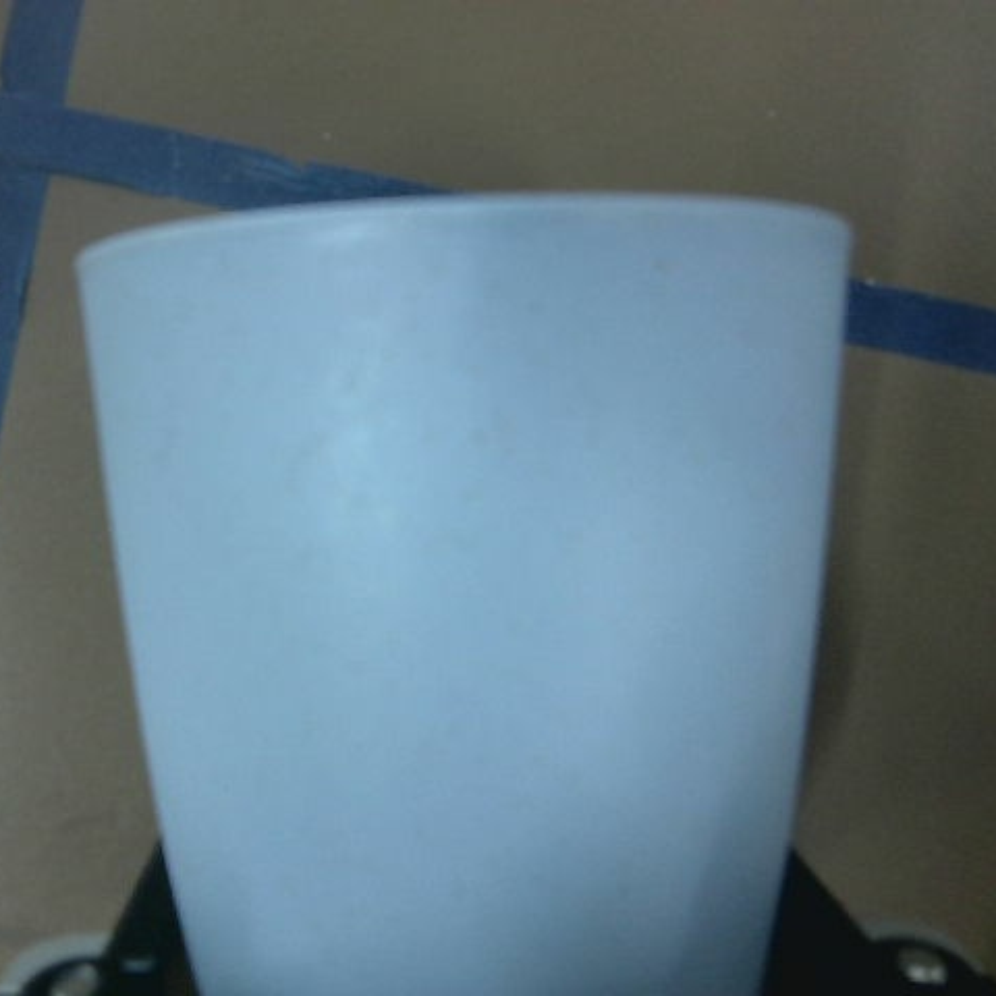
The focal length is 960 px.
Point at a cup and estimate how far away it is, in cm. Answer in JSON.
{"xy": [469, 467], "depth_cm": 7.8}
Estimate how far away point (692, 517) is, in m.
0.082
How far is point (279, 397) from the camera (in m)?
0.079
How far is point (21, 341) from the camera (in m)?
0.147
